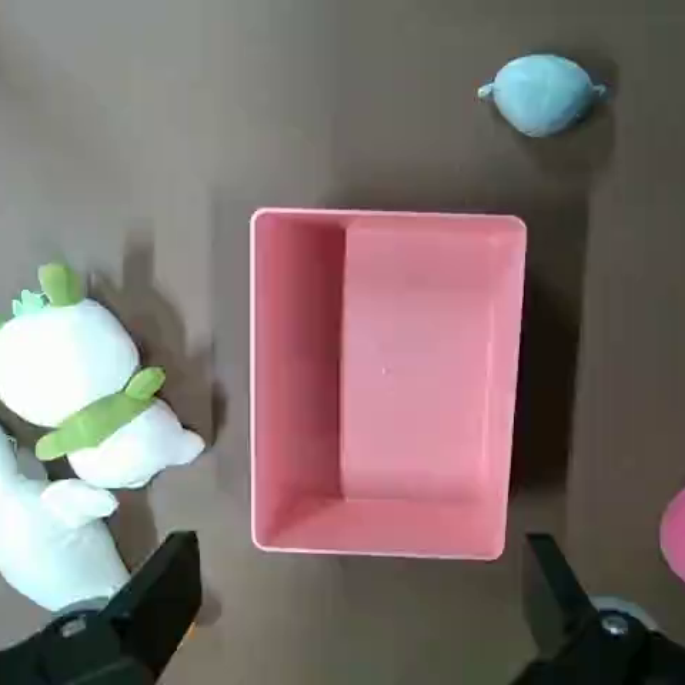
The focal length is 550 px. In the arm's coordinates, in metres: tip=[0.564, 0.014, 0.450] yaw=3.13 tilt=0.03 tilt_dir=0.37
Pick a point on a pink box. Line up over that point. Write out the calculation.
Pink box: at (386, 313)
Spot straight below the gripper: (401, 344)
Gap right in the image ≈ -0.015 m
Gap up in the image ≈ 0.033 m
Image right, in the arm's axes = (cos(yaw), sin(yaw)) = (cos(3.13), sin(3.13)) = (-1.000, 0.012)
Image up, in the arm's axes = (-sin(yaw), cos(yaw)) = (-0.012, -1.000)
Move = gap right × image right + gap up × image up = -0.015 × (-1.000, 0.012) + 0.033 × (-0.012, -1.000) = (0.015, -0.033) m
Target = tip + move = (0.564, 0.014) + (0.015, -0.033) = (0.579, -0.019) m
Length of the move = √(0.015² + (-0.033)²) = 0.036 m
Already lined up (within 0.02 m)? 0.036 ≥ 0.02, so no
